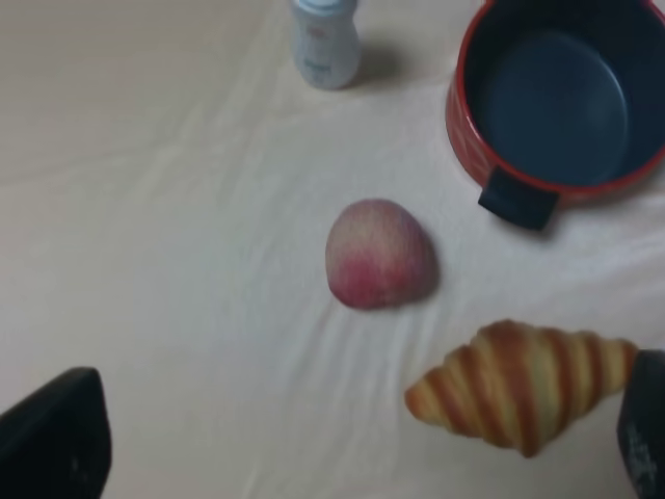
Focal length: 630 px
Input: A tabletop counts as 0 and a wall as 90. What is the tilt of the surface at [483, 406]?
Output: 29°
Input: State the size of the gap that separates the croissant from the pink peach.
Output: 4.2 cm
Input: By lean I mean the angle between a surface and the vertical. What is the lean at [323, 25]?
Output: 5°
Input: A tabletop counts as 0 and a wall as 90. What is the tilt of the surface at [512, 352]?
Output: 25°
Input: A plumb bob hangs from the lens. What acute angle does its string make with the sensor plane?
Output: 81°
